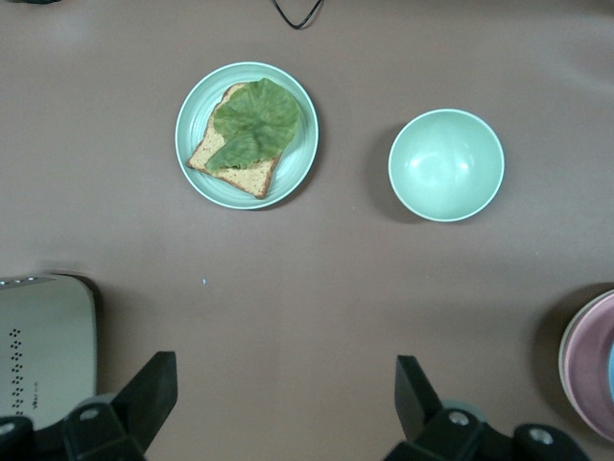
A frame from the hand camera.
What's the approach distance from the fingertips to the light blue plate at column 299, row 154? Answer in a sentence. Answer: It's 356mm.
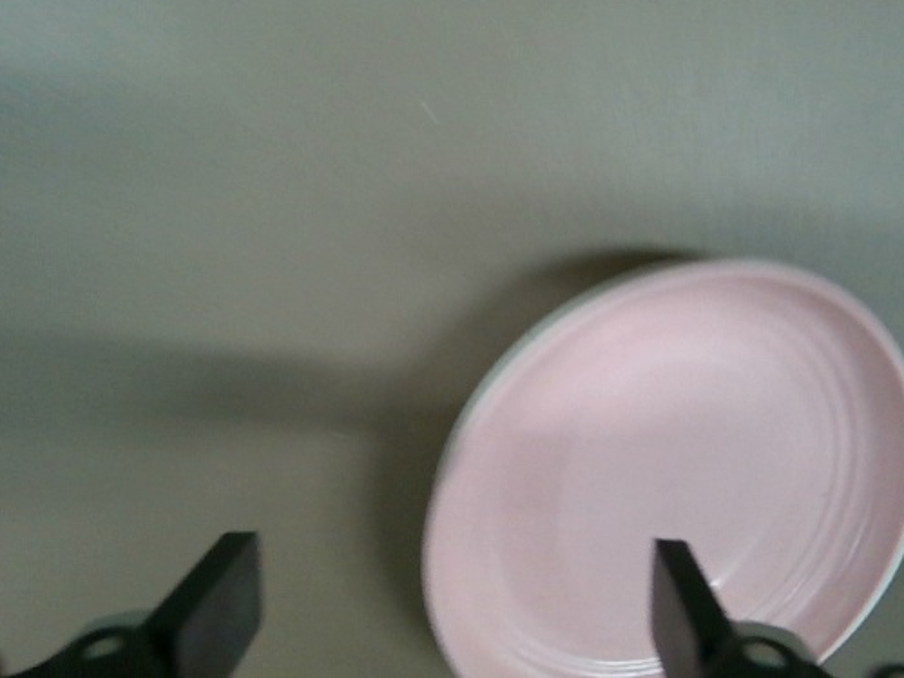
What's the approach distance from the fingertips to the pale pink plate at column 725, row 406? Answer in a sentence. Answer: It's 99mm.
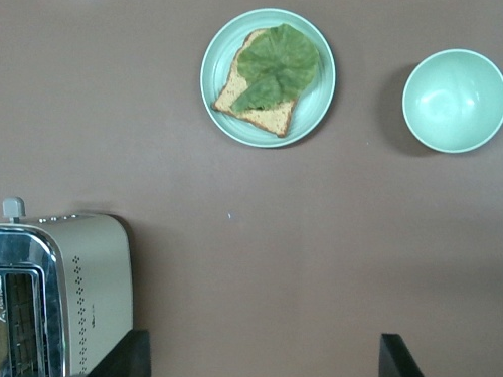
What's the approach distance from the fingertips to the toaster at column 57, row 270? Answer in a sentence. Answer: It's 292mm.
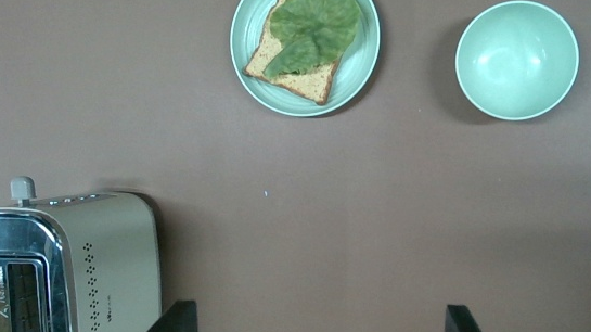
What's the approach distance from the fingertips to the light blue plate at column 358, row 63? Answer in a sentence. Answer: It's 397mm.
